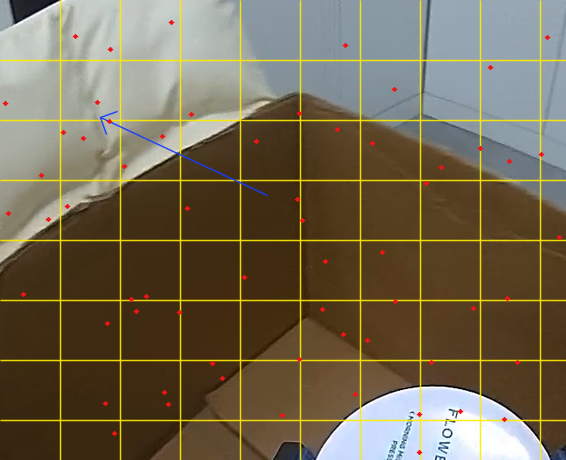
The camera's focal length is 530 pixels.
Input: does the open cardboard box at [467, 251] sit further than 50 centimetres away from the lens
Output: No
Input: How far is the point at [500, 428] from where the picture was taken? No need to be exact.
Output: ~10 centimetres
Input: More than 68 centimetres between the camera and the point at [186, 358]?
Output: No
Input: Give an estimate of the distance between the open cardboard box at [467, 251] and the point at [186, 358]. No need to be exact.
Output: ~21 centimetres
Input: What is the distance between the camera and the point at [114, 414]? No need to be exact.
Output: ~33 centimetres
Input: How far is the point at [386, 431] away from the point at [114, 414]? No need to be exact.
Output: ~28 centimetres
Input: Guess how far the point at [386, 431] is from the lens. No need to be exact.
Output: ~10 centimetres
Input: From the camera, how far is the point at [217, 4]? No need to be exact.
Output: ~50 centimetres
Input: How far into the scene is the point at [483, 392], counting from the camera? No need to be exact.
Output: ~35 centimetres
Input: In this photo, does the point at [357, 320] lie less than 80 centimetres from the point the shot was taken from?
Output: Yes
